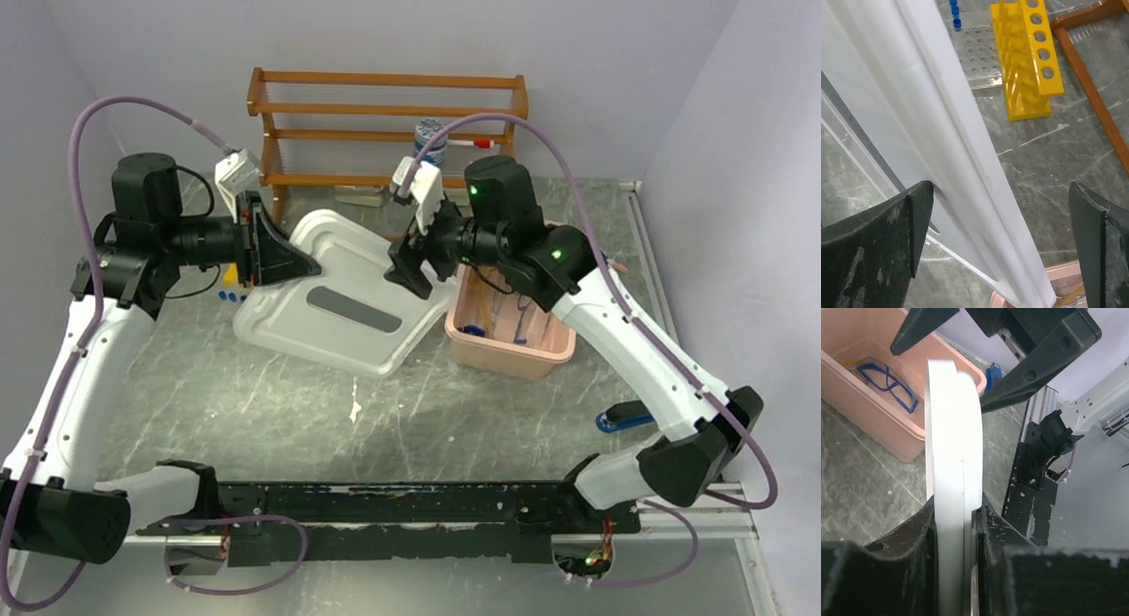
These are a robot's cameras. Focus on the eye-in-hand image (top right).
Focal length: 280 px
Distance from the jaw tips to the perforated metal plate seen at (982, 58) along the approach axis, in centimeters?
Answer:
38.3 centimeters forward.
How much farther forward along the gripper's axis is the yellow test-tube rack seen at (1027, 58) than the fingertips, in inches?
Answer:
Estimated 12.2 inches.
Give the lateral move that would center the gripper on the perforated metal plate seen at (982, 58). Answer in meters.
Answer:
Probably 0.051 meters to the left.
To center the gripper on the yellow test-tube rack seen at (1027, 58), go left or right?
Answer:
Right, as far as I can tell.
